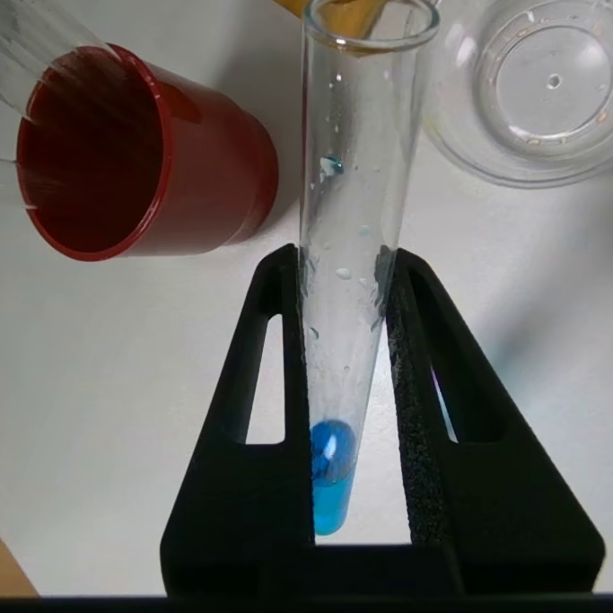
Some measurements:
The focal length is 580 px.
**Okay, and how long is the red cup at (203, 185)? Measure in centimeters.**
Around 11.2 cm

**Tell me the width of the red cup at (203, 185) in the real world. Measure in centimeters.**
Around 7.3 cm

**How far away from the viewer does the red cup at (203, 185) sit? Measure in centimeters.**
Around 22.7 cm

